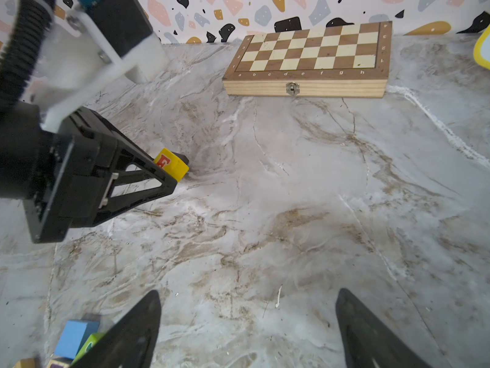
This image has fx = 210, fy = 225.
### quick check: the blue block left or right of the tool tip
For alignment with the blue block, the direction of travel is left.

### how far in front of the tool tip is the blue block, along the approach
The fingertips would draw even with the blue block after a forward move of 0.063 m.

